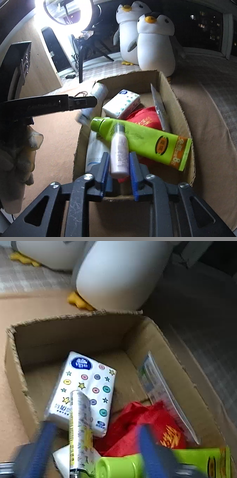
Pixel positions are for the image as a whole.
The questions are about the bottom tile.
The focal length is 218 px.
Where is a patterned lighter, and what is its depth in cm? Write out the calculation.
Pixel: (80, 440)
Endpoints: (69, 442), (93, 442)
Size in the image = 93 − 69 = 24 px
Real size ≈ 1.8 cm
Distance = focal length × real size / size in the image = 218 × 1.8 / 24 = 16.4 cm
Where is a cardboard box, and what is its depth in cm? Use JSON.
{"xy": [16, 362], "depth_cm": 15.2}
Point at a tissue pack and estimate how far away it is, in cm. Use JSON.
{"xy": [85, 390], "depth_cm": 19.8}
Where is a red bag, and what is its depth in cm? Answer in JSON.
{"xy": [126, 433], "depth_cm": 20.2}
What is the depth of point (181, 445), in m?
0.189
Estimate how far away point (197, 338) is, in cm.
42.8
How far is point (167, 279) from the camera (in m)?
0.535
